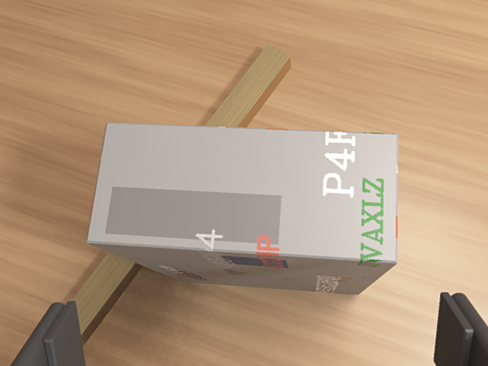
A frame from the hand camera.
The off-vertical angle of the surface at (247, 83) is 90 deg.
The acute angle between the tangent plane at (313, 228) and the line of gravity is 90 deg.
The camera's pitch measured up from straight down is 17 deg.
